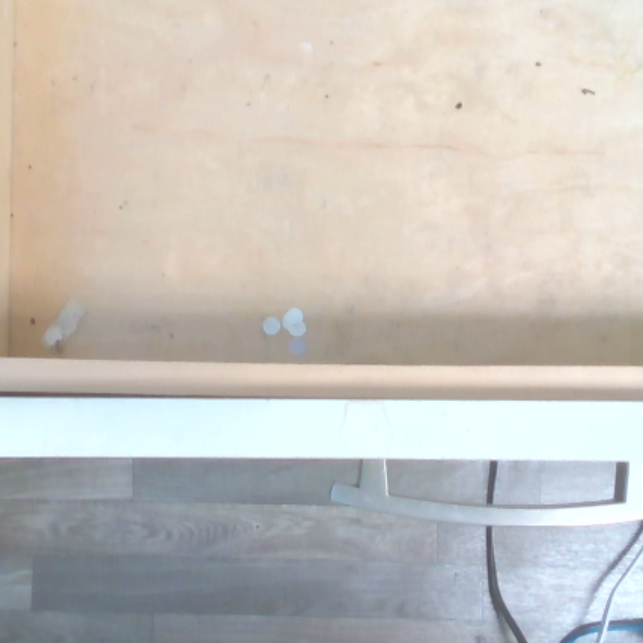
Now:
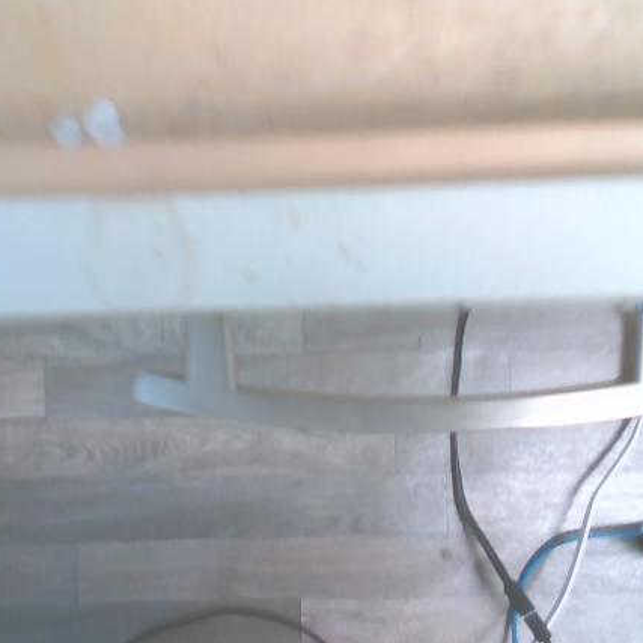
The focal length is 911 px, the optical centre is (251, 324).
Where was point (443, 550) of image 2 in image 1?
[478, 635]
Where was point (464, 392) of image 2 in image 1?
[502, 495]
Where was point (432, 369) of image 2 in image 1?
[471, 471]
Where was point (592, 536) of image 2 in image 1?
[611, 629]
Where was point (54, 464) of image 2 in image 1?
[137, 542]
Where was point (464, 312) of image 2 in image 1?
hidden
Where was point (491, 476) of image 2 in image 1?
[522, 570]
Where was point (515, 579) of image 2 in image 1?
out of view
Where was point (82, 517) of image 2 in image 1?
[159, 590]
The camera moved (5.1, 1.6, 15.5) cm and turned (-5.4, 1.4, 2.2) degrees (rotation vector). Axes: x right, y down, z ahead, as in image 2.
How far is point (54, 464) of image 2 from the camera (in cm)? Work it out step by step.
Match in image 1: (137, 542)
Lens distortion: small
Corrected for the turn = (137, 542) rotated by (5.4, -1.4, -2.2) degrees = (123, 458)
Shift in x = 123 − 54 = 69 px
Pixels from centre = 123 − 251 = -128 px
Depth = (focal length × move right − pixels from centre × move ahead) / shift = (911 × 5.1 − (-128) × 15.5) / 69 = (4646.1 − (-1984)) / 69 = 6630.1 / 69 = 96.1 cm
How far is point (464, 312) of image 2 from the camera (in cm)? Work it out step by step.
Match in image 1: hidden, so can't triangulate
Depth by eye ≈ 95.6 cm
